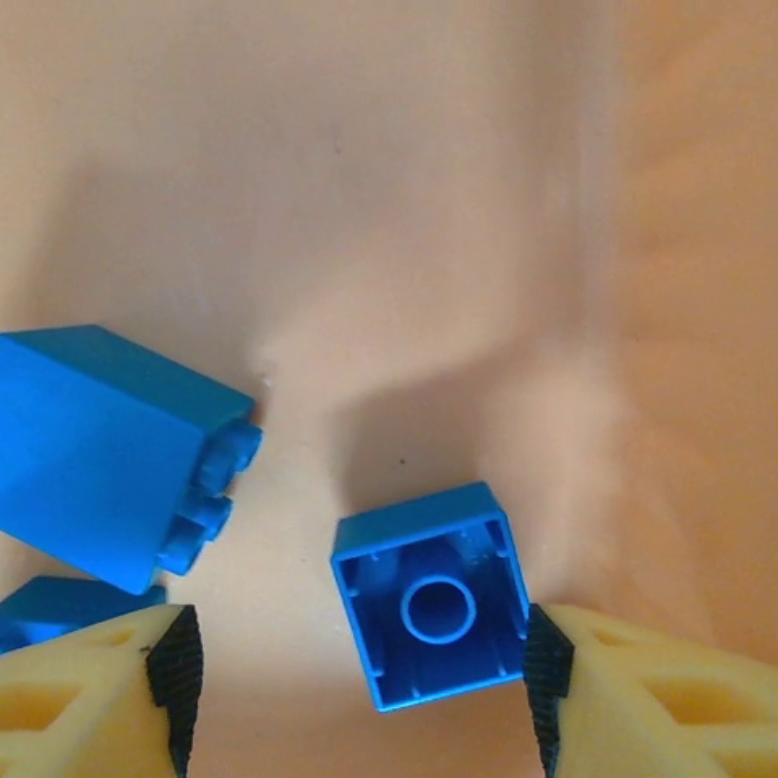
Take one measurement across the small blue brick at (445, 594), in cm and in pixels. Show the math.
Real size ≈ 3.1 cm
Edge pixels: (348, 619), (521, 575)
Apparent size = √((521 - 348)² + (619 - 575)²) = 179 px
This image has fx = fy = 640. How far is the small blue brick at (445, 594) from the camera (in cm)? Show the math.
Depth = focal length × real size / apparent size = 640 × 3.1 / 179 = 11.1 cm
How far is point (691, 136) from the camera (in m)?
0.097
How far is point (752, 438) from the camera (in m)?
0.084
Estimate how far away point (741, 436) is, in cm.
8.6
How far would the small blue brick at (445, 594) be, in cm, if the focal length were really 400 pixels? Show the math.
Depth = focal length × real size / apparent size = 400 × 3.1 / 179 = 6.9 cm
